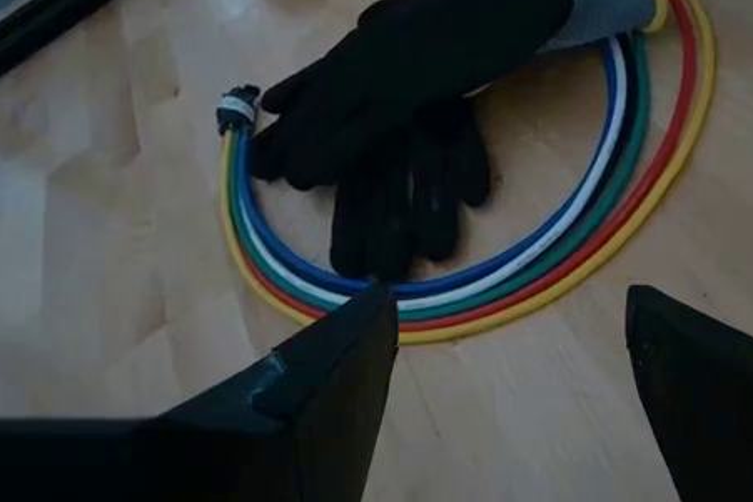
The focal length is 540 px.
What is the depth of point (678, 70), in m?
0.255
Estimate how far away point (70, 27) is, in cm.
56.3
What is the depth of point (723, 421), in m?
0.072
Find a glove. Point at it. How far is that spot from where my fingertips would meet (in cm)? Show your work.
Where the fingertips would meet: pixel (510, 300), depth: about 10.9 cm
Glove: pixel (394, 222), depth: about 25.4 cm
Ahead = object depth - fingertip depth = 25.4 - 10.9 = 14.5 cm
Right of the fingertips: about -4.0 cm
Down from the fingertips: about -1.2 cm
Straight-line distance = sqrt(ahead^2 + right^2 + down^2) = sqrt(14.5^2 + (-4.0)^2 + (-1.2)^2) = 15.1 cm
